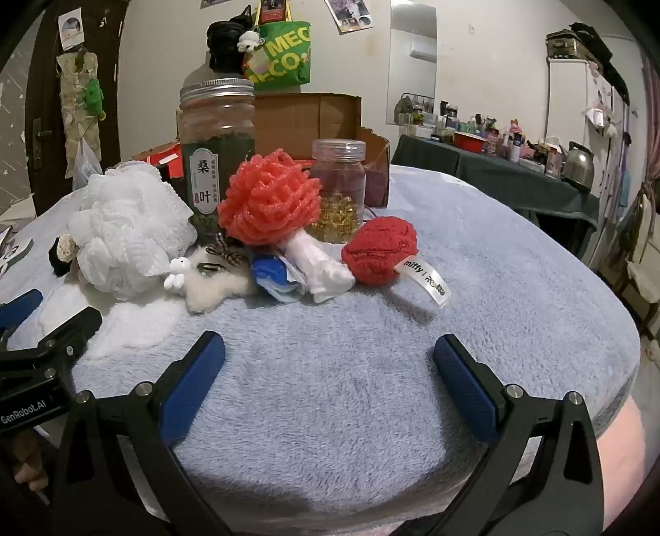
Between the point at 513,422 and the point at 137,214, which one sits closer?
the point at 513,422

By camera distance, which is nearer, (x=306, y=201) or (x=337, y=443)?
(x=337, y=443)

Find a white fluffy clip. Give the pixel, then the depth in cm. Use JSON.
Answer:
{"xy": [210, 280], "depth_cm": 13.4}

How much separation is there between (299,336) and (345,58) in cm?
149.9

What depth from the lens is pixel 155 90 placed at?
1.027 metres

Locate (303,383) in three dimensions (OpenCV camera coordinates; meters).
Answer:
(-0.010, 0.048, 0.094)

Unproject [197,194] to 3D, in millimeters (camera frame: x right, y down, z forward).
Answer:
(-91, -48, 158)

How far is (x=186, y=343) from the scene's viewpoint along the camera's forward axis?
0.347 feet

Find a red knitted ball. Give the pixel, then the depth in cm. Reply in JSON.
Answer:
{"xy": [380, 250], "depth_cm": 14.0}

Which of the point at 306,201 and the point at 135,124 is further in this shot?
the point at 135,124

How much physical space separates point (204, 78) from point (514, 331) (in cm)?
165.4

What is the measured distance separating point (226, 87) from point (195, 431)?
185 millimetres

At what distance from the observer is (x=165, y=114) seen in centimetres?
113.1

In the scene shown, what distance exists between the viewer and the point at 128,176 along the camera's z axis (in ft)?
0.398

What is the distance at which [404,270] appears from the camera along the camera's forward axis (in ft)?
0.430

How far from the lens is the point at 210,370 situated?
88 millimetres

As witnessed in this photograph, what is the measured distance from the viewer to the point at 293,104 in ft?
1.368

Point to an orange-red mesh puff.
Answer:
[270, 198]

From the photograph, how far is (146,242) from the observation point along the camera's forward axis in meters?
0.114

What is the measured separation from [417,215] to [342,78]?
4.256 ft
